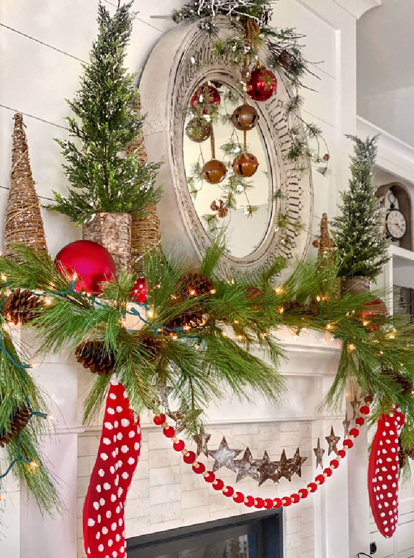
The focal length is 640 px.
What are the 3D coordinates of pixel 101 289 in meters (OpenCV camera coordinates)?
(-0.20, 0.02, 1.21)

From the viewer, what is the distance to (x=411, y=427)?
2.02 m

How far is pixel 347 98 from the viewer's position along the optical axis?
8.16 ft

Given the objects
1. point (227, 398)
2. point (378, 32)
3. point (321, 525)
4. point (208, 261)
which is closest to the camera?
point (208, 261)

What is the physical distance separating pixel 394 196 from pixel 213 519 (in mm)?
2301

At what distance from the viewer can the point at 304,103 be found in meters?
2.24

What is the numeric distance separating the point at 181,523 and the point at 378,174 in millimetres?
2374

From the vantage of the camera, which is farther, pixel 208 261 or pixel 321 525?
pixel 321 525

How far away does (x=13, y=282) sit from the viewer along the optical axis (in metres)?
1.11

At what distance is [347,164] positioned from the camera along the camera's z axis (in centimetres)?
242

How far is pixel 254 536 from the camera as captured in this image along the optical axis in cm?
197

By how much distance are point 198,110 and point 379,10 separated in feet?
4.71

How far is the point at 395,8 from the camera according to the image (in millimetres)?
2718

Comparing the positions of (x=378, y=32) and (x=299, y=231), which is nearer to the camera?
(x=299, y=231)

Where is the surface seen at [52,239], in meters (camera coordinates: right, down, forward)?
(-0.34, -0.09, 1.41)

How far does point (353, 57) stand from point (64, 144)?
5.41 feet

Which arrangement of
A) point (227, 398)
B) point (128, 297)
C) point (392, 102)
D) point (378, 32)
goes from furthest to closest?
point (392, 102)
point (378, 32)
point (227, 398)
point (128, 297)

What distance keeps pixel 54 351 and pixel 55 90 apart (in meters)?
0.63

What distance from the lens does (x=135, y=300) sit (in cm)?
128

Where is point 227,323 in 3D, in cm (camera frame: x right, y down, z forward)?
(4, 10, 138)

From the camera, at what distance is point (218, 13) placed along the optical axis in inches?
71.3

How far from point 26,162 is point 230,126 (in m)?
0.76

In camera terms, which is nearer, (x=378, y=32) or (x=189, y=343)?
(x=189, y=343)
